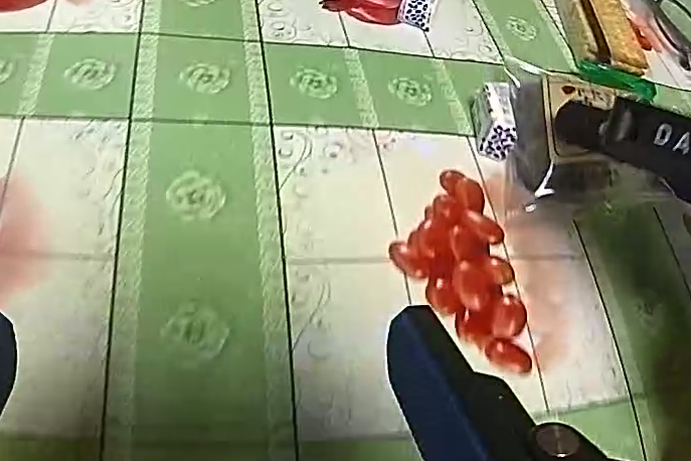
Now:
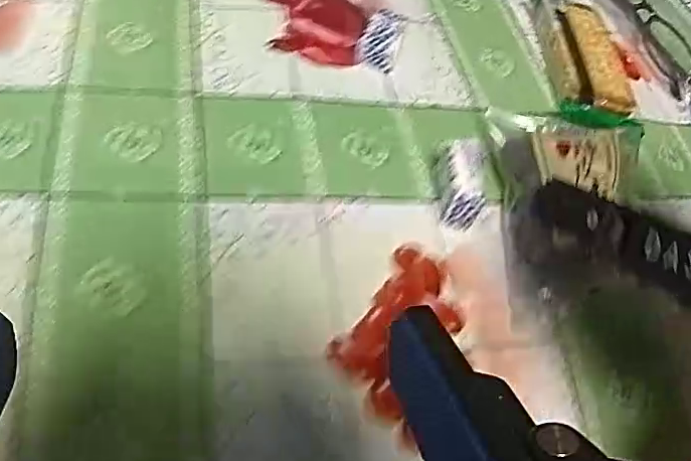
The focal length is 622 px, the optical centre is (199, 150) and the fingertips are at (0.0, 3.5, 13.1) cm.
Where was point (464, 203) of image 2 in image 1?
[499, 133]
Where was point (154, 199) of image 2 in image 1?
[229, 125]
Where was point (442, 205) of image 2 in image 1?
[479, 138]
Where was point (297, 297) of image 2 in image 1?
[359, 207]
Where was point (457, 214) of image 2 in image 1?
[493, 144]
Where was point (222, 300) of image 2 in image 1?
[294, 207]
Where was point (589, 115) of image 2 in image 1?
[606, 74]
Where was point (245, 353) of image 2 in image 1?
[316, 251]
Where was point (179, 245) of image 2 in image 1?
[253, 162]
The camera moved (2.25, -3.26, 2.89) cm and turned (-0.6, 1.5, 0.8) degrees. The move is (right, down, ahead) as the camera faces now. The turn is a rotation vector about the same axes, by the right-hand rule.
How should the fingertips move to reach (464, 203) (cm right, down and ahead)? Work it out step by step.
Same point in image 1: (499, 133)
Lens distortion: too large to triangulate
Estimated depth ≈ 23.2 cm
Right of the camera ≈ 10.6 cm
Down from the camera ≈ 2.1 cm
From the fingertips = (right, down, depth) - fingertips = (10.6, 2.1, 23.2) - (0.0, 3.5, 13.1) = (10.6, -1.4, 10.1) cm
Between the fingers? no
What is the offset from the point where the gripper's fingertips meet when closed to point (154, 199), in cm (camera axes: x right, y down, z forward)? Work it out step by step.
Same point in image 1: (229, 125)
Lens distortion: small
Corrected for the turn = (229, 125) rotated by (0.6, -1.5, -0.8) degrees = (212, 118)
Parallax in y = 118 - 199 = -81 px
Pixels from centre = 118 - 150 = -32 px
Depth = (focal length × move down - pixels from centre × move ahead) / parallax = (622 × (-3.26) - (-32) × 2.89) / (-81) = (-2027.72 - (-92.48)) / (-81) = -1935.24 / (-81) = 23.9 cm
Right of the camera = (x - centre x) × depth / focal length = (154 - 199) × 23.9 / 622 = -1.7 cm
Down from the camera = (y - centre y) × depth / focal length = (199 - 150) × 23.9 / 622 = 1.9 cm
From the fingertips = (right, down, depth) - fingertips = (-1.7, 1.9, 23.9) - (0.0, 3.5, 13.1) = (-1.7, -1.6, 10.8) cm
Between the fingers? no
